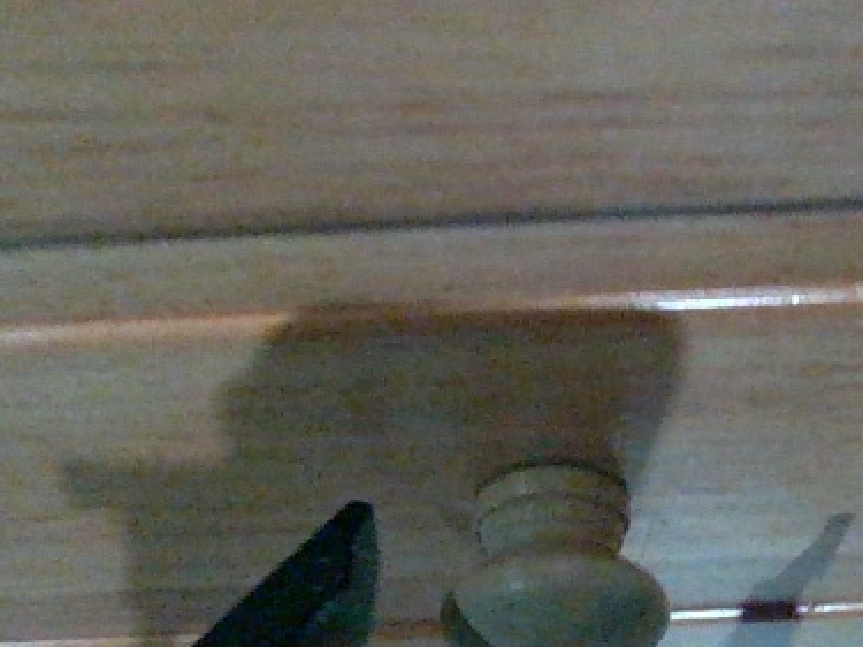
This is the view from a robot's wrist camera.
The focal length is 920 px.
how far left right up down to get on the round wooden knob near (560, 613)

0.3 in to the left / 0.1 in down.

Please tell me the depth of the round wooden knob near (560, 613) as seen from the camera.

3.8 in.

